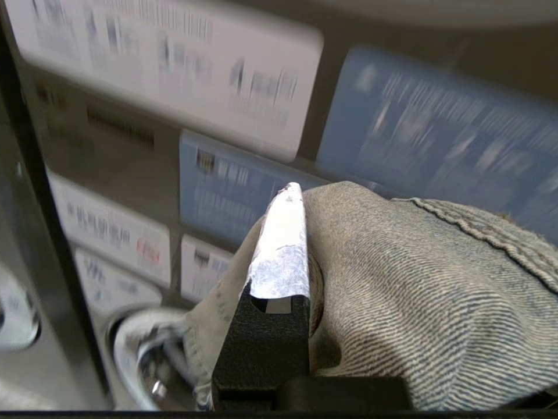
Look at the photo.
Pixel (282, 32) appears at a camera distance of 253 mm.
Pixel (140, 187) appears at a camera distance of 400 mm.
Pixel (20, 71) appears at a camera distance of 370 mm.
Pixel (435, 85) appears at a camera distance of 240 mm.
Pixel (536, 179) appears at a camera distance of 254 mm.
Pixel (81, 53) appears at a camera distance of 325 mm.
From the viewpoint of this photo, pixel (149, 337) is 630 mm away.
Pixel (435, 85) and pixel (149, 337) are 581 mm apart.
